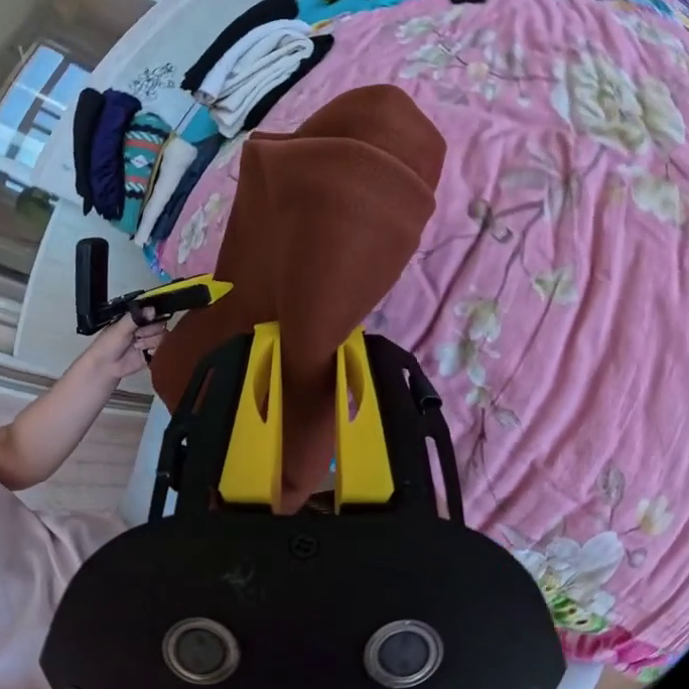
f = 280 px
Q1. Depth order question: does point column 484, row 202 come after point column 180, row 240 going away from the camera?
A: Yes
B: No
A1. B

Q2. Determine the distance from point column 230, row 134 to point column 437, row 334.
A: 74.3 cm
B: 29.9 cm
C: 47.1 cm
D: 19.0 cm
A2. A

Q3. How far does point column 188, row 213 sit from point column 484, row 202?
A: 14.3 cm
B: 68.9 cm
C: 31.3 cm
D: 151.4 cm
A3. B

Q4. Work out how much farther point column 188, row 213 lies from the camera than point column 518, row 445 does.
A: 82.3 cm
B: 324.5 cm
C: 163.4 cm
D: 41.4 cm
A4. D

